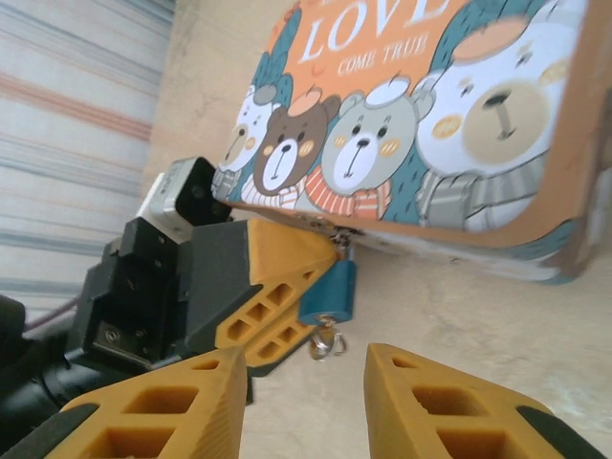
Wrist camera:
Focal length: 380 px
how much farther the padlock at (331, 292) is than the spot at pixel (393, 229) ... 33 millimetres.
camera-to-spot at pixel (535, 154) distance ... 95 millimetres.
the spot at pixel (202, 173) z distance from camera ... 227 millimetres.
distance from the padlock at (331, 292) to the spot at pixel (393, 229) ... 46 millimetres.
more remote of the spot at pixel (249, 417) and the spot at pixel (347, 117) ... The spot at pixel (249, 417).
